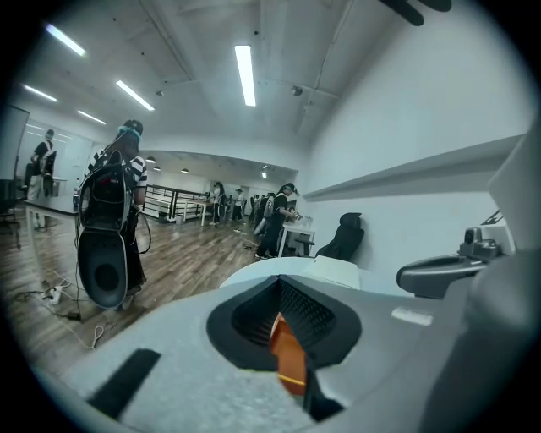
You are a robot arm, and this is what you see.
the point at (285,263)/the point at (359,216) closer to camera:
The point at (285,263).
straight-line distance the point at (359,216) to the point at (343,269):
83 cm.
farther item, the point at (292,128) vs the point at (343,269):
The point at (292,128).
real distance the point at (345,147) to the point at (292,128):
213 cm.
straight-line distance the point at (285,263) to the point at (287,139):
330 cm.
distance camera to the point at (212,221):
398 cm.
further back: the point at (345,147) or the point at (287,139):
The point at (287,139).
